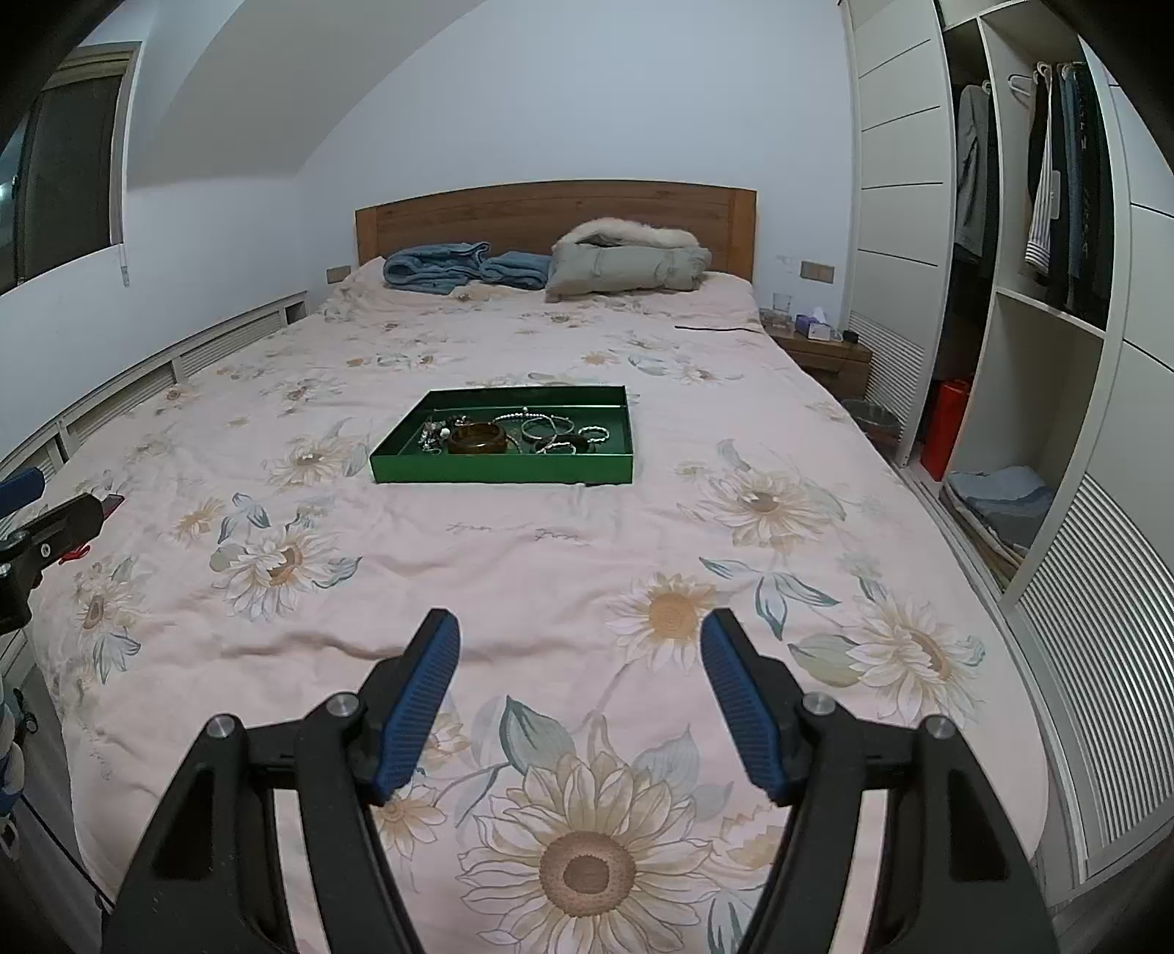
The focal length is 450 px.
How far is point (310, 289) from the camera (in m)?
1.99
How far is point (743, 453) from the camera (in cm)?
52.0
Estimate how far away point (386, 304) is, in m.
1.49
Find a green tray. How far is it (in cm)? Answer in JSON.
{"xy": [397, 461], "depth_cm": 47.5}
